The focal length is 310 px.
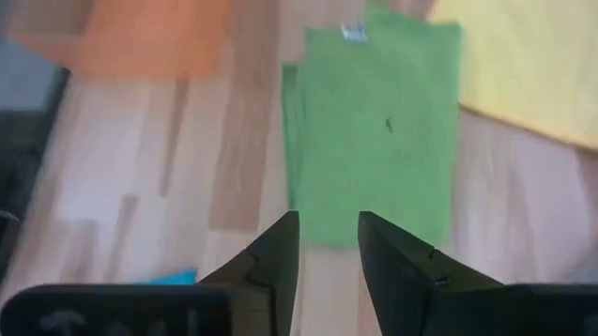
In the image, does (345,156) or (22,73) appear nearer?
(345,156)

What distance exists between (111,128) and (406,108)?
0.966 ft

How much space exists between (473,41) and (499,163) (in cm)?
12.2

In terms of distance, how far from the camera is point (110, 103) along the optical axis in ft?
1.056

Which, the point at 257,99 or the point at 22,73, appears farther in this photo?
the point at 22,73

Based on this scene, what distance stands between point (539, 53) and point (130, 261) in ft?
1.359

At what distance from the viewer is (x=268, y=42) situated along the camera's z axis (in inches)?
12.58

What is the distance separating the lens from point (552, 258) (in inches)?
8.93

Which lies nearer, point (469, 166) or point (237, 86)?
point (469, 166)

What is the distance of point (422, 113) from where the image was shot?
274 millimetres

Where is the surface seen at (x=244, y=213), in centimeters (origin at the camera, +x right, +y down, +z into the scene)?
(-4.8, 4.0, 26.8)

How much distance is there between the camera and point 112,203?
0.287 metres

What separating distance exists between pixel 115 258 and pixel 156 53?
0.190 meters

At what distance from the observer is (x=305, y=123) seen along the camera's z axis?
286mm

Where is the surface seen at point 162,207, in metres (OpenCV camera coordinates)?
(-0.125, 0.037, 0.279)

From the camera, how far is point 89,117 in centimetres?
32.0

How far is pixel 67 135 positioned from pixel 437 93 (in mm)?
374

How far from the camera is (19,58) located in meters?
0.354

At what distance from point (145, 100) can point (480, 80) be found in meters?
0.329

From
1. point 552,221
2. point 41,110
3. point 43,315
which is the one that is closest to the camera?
point 43,315

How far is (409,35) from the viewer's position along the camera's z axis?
0.300m

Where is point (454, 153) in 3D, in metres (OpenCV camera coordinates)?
(0.134, -0.013, 0.260)

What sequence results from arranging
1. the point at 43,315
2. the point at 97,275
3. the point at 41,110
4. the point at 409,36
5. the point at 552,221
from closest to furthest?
the point at 43,315 < the point at 552,221 < the point at 97,275 < the point at 409,36 < the point at 41,110
